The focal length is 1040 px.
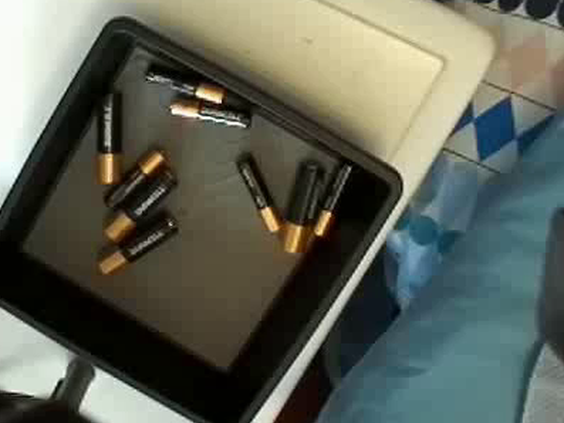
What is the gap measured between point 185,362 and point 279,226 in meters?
0.10

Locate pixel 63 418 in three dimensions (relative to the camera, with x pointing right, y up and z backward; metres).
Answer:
(-0.020, -0.019, -0.096)

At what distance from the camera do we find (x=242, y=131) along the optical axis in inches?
23.00

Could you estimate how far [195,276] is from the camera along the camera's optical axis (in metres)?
0.61

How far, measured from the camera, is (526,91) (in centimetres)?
60.9

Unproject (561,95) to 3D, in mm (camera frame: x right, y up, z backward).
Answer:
(148, 65, -604)

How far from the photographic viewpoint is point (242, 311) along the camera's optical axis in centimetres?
62.0

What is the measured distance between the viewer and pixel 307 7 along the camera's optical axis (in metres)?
0.56

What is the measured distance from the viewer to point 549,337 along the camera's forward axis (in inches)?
6.84

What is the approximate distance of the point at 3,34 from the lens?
571 millimetres

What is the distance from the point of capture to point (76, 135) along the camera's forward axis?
0.57 metres

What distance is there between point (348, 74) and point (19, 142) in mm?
192

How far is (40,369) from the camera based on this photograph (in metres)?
0.65

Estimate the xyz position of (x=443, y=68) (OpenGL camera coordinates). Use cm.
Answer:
(8.4, 7.7, -57.6)
